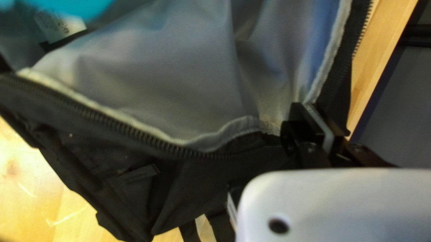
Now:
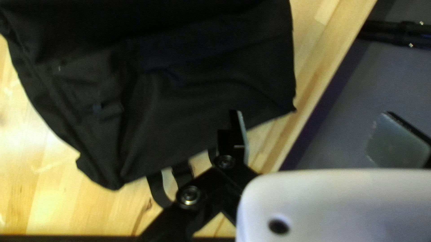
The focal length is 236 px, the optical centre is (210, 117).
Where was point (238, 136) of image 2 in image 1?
on the gripper
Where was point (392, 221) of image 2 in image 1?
on the gripper
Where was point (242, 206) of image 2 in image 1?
on the gripper
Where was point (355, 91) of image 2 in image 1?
[398, 102]
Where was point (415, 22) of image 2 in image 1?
out of view
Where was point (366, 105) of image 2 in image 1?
[416, 117]
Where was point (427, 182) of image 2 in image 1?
on the gripper
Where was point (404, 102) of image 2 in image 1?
out of view
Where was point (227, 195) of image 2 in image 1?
on the gripper
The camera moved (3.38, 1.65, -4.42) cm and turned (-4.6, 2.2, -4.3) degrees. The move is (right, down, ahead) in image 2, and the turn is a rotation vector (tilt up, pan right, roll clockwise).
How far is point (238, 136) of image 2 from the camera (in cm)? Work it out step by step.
Same point in image 1: it moves with the camera, so can't triangulate
Estimated depth: about 13.4 cm
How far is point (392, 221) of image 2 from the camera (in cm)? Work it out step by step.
Same point in image 1: it moves with the camera, so can't triangulate
Estimated depth: about 6.4 cm
